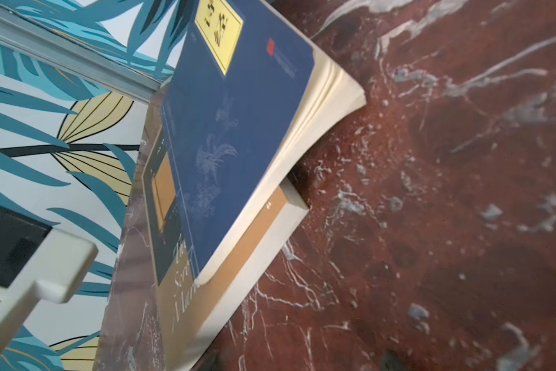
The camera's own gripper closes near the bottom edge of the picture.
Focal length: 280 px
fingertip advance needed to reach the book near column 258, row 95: 3.2 inches
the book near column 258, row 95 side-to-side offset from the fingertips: Left 0.8 inches
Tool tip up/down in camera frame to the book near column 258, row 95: Up
